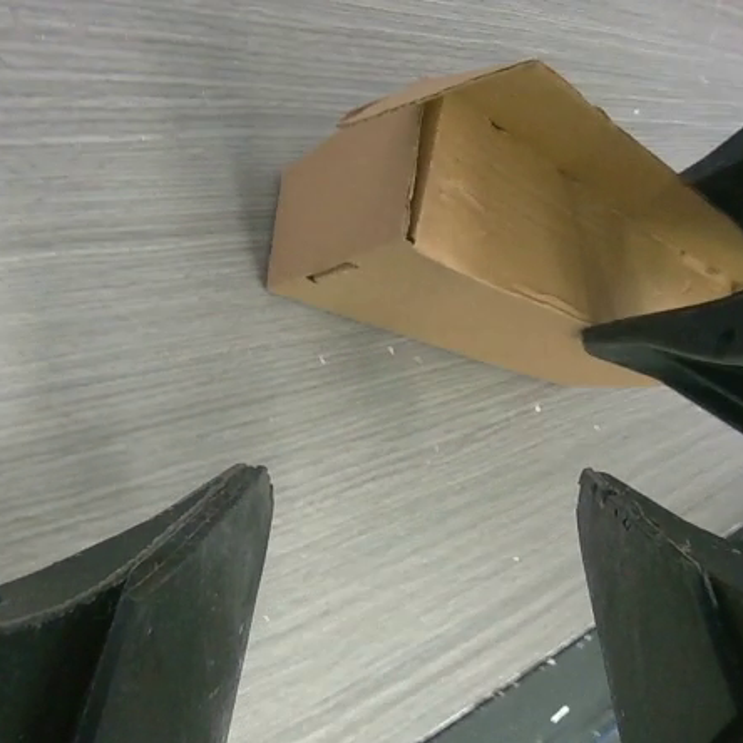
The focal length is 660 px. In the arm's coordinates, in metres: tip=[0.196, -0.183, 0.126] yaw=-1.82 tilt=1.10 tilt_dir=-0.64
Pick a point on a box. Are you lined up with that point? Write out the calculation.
Box: at (476, 216)
Spot straight below the gripper: (233, 477)
Gap right in the image: about 0.036 m
Gap up in the image: about 0.078 m
Image right, in the arm's axes = (cos(yaw), sin(yaw)) = (cos(-1.82), sin(-1.82)) = (-0.247, -0.969)
Image up, in the arm's axes = (-sin(yaw), cos(yaw)) = (0.969, -0.247)
Move = gap right * image right + gap up * image up = 0.036 * (-0.247, -0.969) + 0.078 * (0.969, -0.247) = (0.067, -0.054) m
Target = tip + move = (0.196, -0.183) + (0.067, -0.054) = (0.263, -0.237) m
Distance to move = sqrt(0.067^2 + (-0.054)^2) = 0.086 m
Lined up (within 0.02 m)? 0.086 >= 0.02, so no
